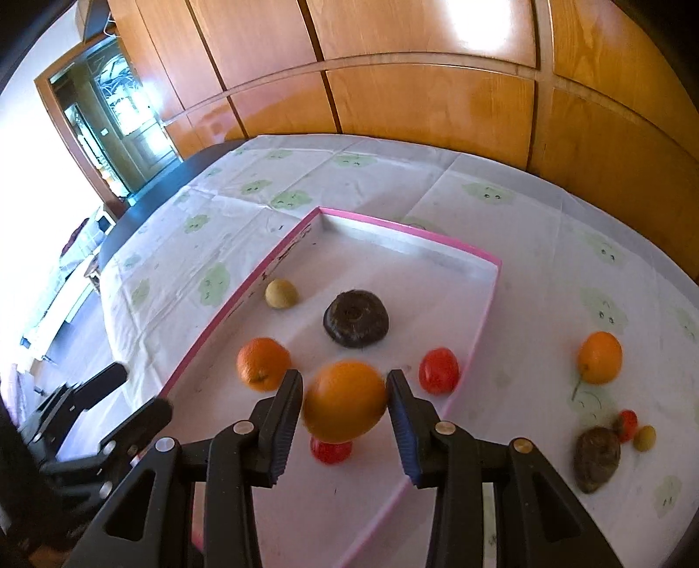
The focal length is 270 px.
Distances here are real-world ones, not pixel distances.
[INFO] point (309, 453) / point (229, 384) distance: 3.6 inches
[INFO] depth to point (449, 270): 8.8 inches
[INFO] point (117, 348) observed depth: 11.0 inches
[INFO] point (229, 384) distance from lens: 8.2 inches
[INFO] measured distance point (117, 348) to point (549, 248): 22.1 inches
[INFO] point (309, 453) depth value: 6.5 inches
